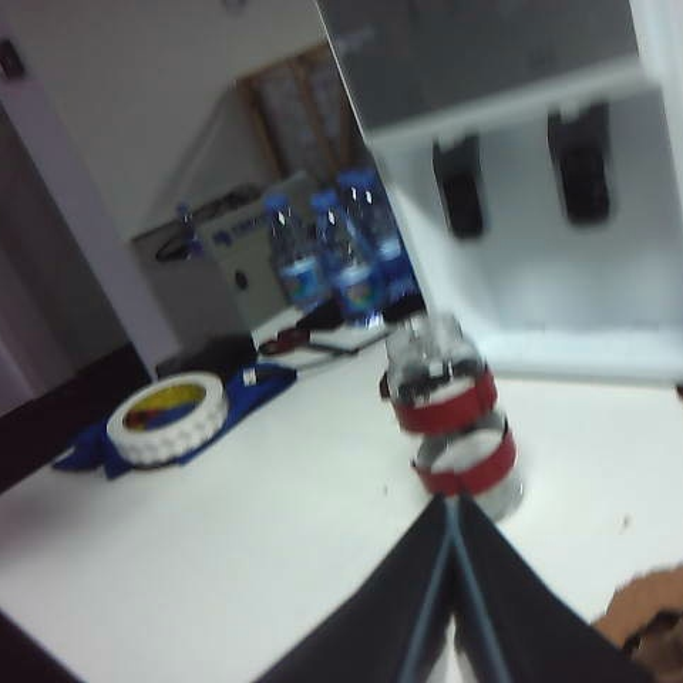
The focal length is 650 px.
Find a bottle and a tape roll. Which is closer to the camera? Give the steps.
Bottle: at (356, 281), depth ≈ 77.0 cm
Tape roll: at (144, 444), depth ≈ 61.5 cm
Depths: 61.5 < 77.0
Closer to the camera: tape roll
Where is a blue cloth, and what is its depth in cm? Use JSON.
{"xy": [94, 448], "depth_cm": 71.8}
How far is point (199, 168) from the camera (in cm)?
280.4
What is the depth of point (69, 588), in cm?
50.8
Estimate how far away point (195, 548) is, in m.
0.495
